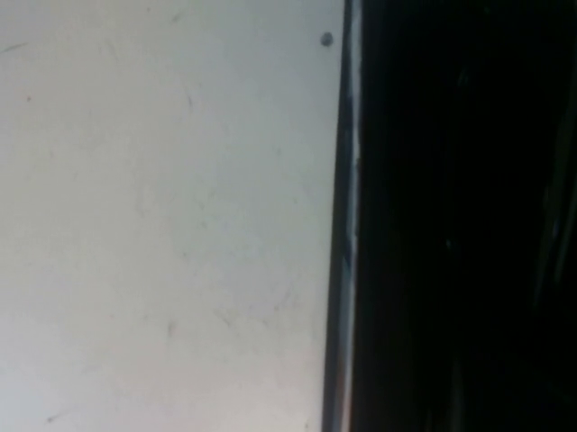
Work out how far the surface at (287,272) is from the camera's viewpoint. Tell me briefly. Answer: About 6.5 in from the camera.
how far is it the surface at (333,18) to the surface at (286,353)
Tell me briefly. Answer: Straight line: 3.9 in.
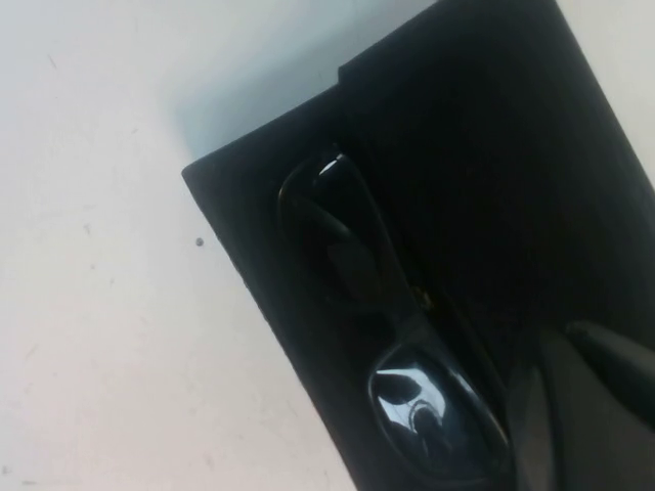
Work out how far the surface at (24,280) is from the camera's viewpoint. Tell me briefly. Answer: About 10.8 in from the camera.
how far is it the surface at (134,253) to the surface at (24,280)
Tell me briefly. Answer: Straight line: 2.0 in.
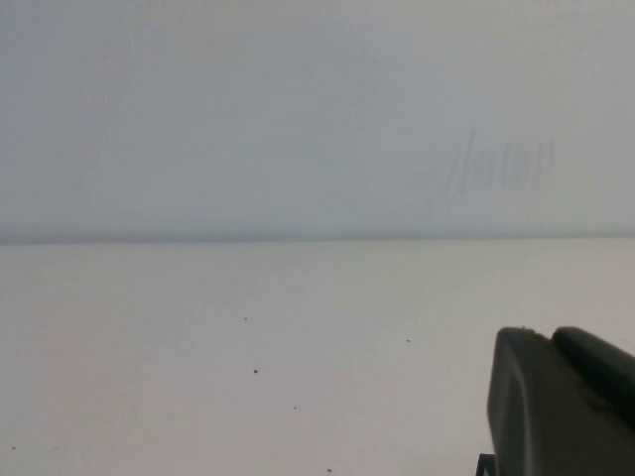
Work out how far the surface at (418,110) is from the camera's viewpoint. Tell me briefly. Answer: About 25.2 in from the camera.
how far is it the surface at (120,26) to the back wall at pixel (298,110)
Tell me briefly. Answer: Straight line: 7.4 in.
